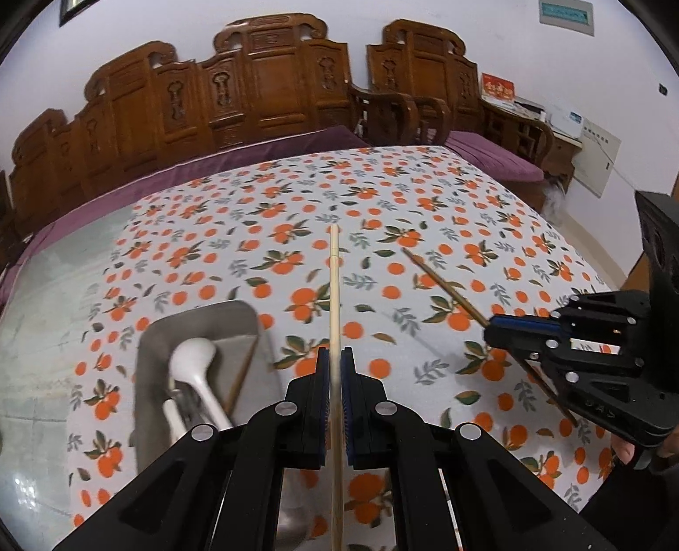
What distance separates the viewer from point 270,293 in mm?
306

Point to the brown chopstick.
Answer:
(442, 284)

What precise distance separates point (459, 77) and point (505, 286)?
149.2 cm

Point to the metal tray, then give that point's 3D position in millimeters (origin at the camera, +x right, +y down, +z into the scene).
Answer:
(248, 317), at (-84, 38, 238)

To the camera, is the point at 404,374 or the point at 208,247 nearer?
the point at 404,374

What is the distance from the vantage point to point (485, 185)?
1.729 feet

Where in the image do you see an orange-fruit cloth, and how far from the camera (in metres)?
(423, 200), 0.457 metres

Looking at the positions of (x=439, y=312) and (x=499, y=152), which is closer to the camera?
(x=439, y=312)

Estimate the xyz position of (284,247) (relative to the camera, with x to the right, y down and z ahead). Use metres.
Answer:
(-0.076, -0.039, 0.365)

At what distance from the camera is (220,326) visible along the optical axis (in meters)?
0.243

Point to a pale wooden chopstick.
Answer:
(334, 289)

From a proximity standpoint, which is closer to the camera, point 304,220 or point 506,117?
point 304,220

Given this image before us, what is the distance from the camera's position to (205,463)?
0.051 meters

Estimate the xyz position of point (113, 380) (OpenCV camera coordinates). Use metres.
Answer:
(-0.262, 0.118, 0.212)

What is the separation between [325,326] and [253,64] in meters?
1.246

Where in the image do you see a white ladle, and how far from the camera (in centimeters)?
[194, 358], 20.9 centimeters

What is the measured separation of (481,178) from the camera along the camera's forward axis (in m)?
0.556

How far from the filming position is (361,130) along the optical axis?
1.055m

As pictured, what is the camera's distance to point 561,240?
0.395 m

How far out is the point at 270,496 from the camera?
0.046 metres

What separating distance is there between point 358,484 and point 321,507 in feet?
0.116

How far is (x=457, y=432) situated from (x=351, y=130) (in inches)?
51.39
